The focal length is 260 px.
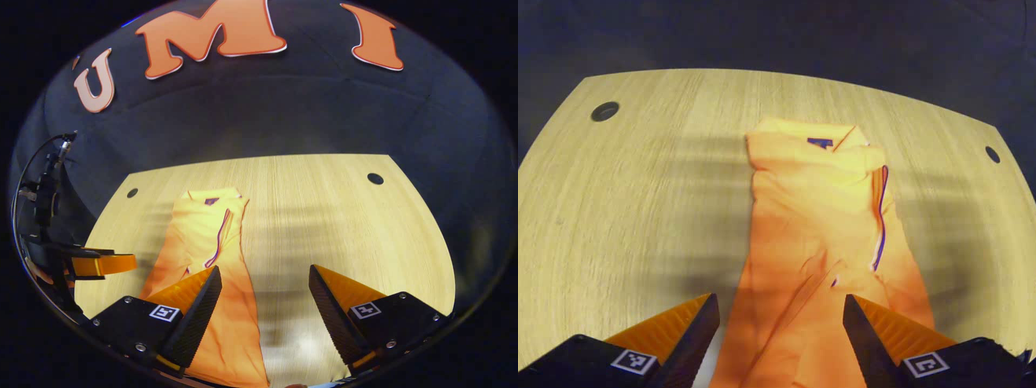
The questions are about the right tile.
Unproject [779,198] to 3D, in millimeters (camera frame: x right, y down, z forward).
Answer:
(3, 6, 300)

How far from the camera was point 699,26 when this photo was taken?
0.34m

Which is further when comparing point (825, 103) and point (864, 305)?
point (825, 103)

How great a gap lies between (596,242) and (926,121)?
2.069 ft

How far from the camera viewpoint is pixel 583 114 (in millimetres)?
386

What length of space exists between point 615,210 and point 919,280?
15.59 inches

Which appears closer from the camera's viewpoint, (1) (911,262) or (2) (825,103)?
(1) (911,262)

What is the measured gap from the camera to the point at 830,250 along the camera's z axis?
0.886 ft

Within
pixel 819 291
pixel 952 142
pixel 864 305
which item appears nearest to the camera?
pixel 864 305

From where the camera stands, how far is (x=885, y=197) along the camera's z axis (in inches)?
12.63

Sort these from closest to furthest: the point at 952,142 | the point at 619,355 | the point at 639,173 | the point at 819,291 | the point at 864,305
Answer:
1. the point at 619,355
2. the point at 864,305
3. the point at 819,291
4. the point at 639,173
5. the point at 952,142

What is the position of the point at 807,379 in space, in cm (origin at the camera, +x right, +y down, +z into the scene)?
(3.0, 21.3, 18.7)

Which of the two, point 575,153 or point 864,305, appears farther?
point 575,153

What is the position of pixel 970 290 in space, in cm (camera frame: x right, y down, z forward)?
(27.6, 15.5, 25.5)

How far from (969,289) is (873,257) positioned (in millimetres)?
177

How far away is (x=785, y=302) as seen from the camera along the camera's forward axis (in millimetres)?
235

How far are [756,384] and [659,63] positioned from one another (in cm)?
61.4

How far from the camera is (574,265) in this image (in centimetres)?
22.4

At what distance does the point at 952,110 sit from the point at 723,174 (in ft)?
1.99

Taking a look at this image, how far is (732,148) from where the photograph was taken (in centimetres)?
35.0

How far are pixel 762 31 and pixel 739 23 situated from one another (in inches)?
1.77

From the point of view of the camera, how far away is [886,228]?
29.4 centimetres

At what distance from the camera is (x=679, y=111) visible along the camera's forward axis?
0.39 metres
